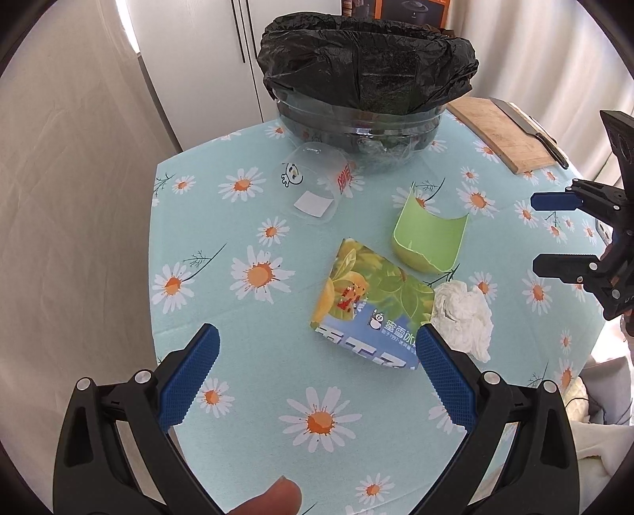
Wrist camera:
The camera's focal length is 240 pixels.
(1) In terms of distance from the camera, by what margin does the point at 243,156 exceed the point at 254,407, in centimetres?
Solution: Around 14.9 centimetres deeper.
(2) Tell me how far it is between the cutting board @ 499,135 and the point at 453,416. Report lengths in centimetres.
Solution: They're about 52.4 centimetres apart.
(3) From this vantage point, how far off is the cutting board @ 499,135, in centimetres?
Solution: About 34.3 centimetres.
(4) Would you say the point at 413,254 sits under 30 centimetres away from the camera? Yes or no?
Solution: yes
(5) Does the point at 453,416 fall at a range of less than 3 centimetres from the camera? Yes or no?
Solution: no
(6) Would you say the point at 510,256 sits under 10 centimetres away from the camera? Yes or no?
Solution: no
